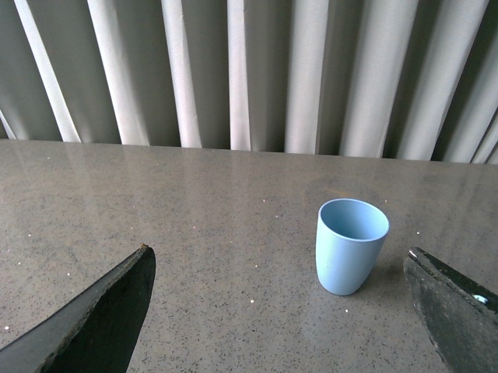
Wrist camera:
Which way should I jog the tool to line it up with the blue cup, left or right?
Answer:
Right
